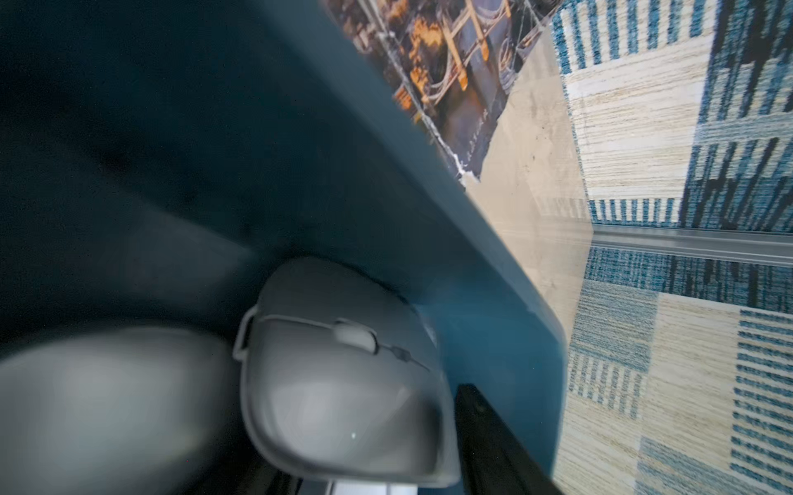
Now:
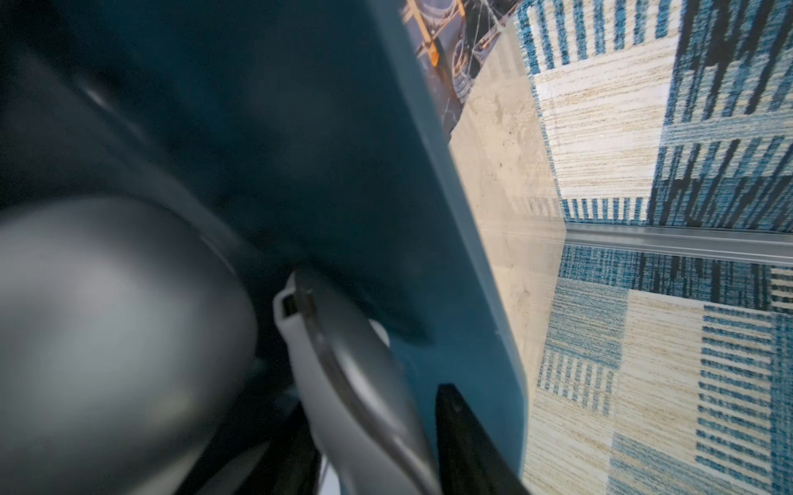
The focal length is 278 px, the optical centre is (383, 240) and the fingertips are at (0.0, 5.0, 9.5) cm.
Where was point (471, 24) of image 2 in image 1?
[515, 24]
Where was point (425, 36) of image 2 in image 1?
[479, 34]
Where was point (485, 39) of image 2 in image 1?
[527, 38]
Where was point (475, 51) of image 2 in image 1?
[518, 48]
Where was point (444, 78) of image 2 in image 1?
[492, 71]
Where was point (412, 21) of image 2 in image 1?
[469, 21]
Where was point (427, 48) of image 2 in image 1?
[480, 44]
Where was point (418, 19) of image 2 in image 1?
[473, 19]
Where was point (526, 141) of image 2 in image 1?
[557, 137]
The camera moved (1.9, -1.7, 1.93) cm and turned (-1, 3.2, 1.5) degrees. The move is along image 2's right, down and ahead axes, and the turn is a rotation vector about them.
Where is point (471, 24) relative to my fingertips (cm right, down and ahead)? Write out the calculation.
Match in image 1: (515, 24)
Lens distortion: small, but non-square pixels can throw off triangulation
Depth by eye ≈ 13.3 cm
Right of the camera ≈ 4.2 cm
Down from the camera ≈ -9.7 cm
From the fingertips = (right, down, depth) − fingertips = (4.2, -9.7, 13.3) − (0.0, 5.0, 9.5) = (4.2, -14.7, 3.8) cm
Between the fingers? no
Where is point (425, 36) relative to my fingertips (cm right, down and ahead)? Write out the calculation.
Match in image 1: (479, 34)
Lens distortion: small
With the camera's turn undone = (479, 34) rotated by (1, -3.2, -1.5) degrees = (458, 28)
Disparity in x = 458 − 425 = 33 px
Pixels from centre = 458 − 383 = 75 px
Depth = (focal length × move right − pixels from centre × move ahead) / disparity = (278 × 1.9 − 75 × 1.93) / 33 = (528.2 − 144.75) / 33 = 383.45 / 33 = 11.6 cm
Right of the camera ≈ 1.8 cm
Down from the camera ≈ -8.0 cm
From the fingertips = (right, down, depth) − fingertips = (1.8, -8.0, 11.6) − (0.0, 5.0, 9.5) = (1.8, -13.0, 2.1) cm
Between the fingers? no
